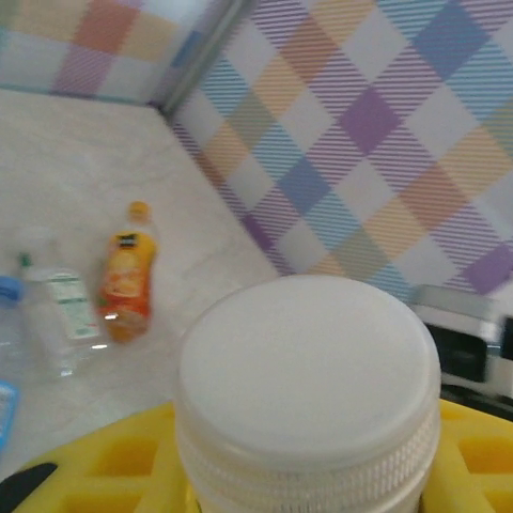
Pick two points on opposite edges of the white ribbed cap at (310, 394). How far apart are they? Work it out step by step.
Physical size ≈ 3.6 cm
Endpoints: (177, 394), (439, 394)
Size in the image = 439 − 177 = 262 px
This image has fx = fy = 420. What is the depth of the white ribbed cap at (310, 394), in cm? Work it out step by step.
Depth = focal length × physical size ÷ size in the image = 420 × 3.6 ÷ 262 = 5.8 cm
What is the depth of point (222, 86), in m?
0.855
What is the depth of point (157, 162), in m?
0.748
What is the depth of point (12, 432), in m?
0.366
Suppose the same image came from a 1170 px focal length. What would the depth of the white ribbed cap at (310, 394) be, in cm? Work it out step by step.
Depth = focal length × physical size ÷ size in the image = 1170 × 3.6 ÷ 262 = 16.1 cm
